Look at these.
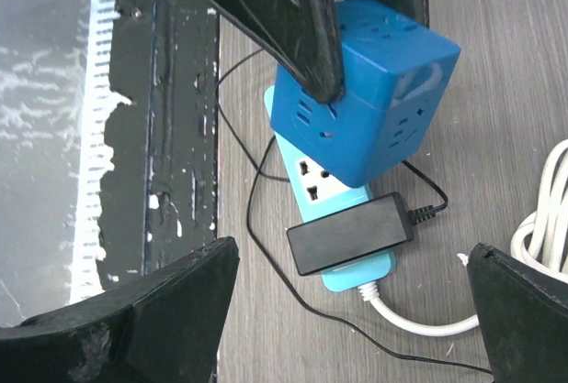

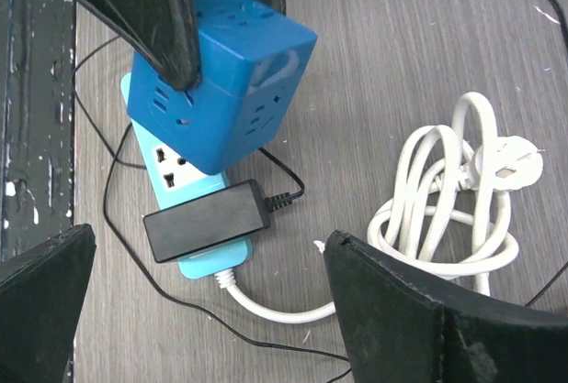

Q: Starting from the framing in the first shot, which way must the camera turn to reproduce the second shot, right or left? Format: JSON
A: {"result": "right"}
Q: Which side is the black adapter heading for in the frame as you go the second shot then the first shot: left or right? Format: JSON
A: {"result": "right"}
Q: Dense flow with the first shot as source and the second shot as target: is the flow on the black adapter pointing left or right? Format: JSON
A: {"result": "left"}
